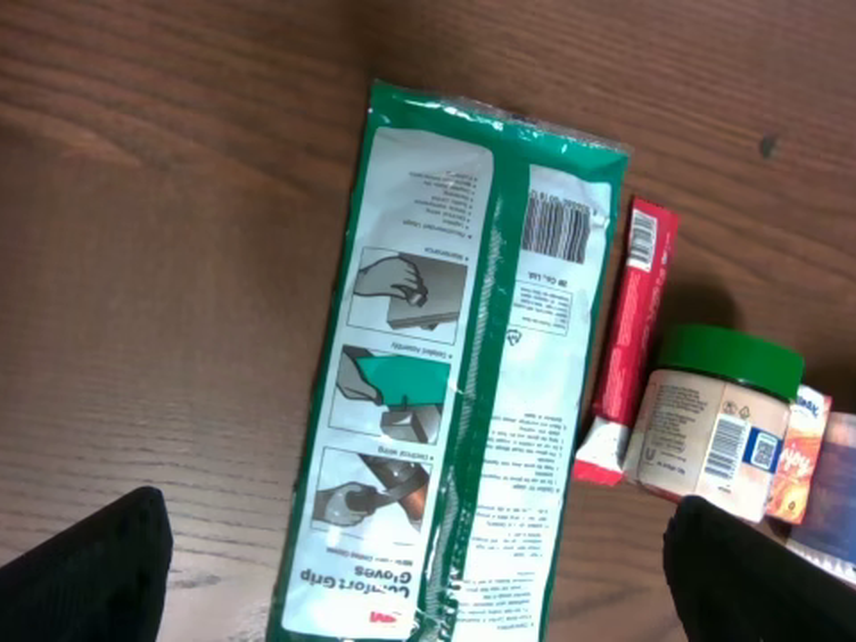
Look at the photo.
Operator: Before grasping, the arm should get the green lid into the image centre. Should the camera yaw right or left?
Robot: Right
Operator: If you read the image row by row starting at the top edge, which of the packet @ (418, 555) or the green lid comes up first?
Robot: The green lid
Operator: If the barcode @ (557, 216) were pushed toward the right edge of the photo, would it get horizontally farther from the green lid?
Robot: No
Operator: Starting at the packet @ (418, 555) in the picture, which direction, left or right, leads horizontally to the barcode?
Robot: Right
